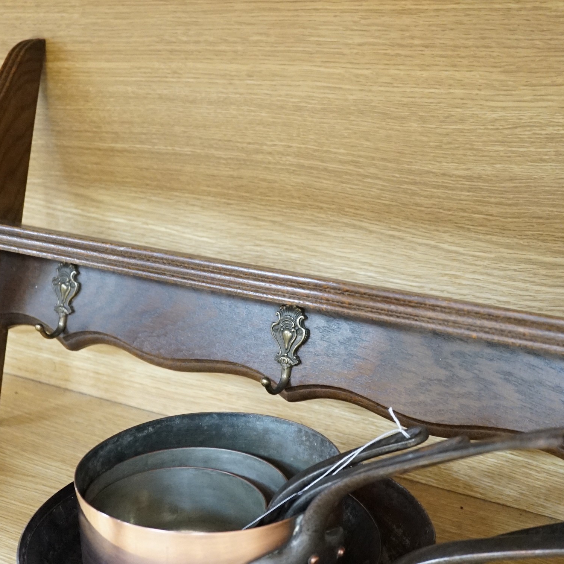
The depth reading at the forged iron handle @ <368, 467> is 25.0 inches.
